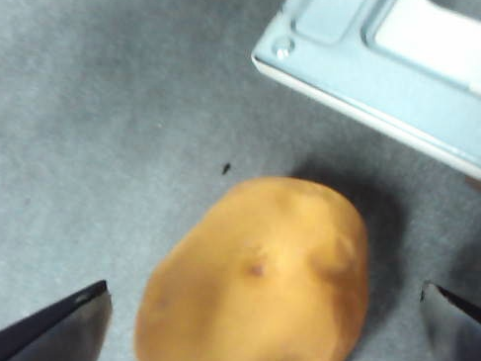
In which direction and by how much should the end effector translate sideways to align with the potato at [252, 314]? Left: 4 mm.
